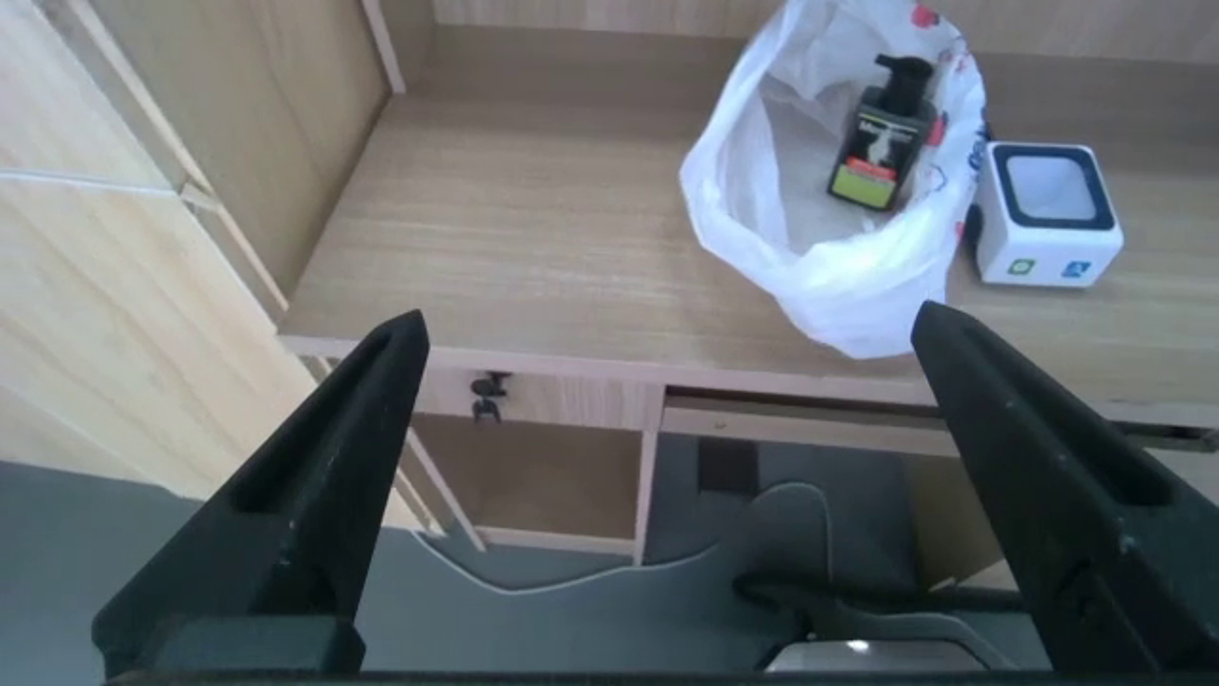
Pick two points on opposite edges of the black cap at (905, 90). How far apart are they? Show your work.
Real size ≈ 4.3 cm
Opposite edges: (905, 58), (905, 115)
Apparent size = 115 - 58 = 57 px
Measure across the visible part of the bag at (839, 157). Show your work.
Real size ≈ 22.0 cm
Opposite edges: (722, 94), (962, 223)
Apparent size = sqrt((962 - 722)^2 + (223 - 94)^2) = 272 px
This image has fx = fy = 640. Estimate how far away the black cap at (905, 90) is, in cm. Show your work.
Depth = focal length * real size / apparent size = 640 * 4.3 / 57 = 48.3 cm
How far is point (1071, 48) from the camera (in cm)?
72.1
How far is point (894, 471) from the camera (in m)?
1.199
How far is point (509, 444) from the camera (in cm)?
108.7
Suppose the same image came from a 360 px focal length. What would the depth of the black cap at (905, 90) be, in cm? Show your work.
Depth = focal length * real size / apparent size = 360 * 4.3 / 57 = 27.2 cm
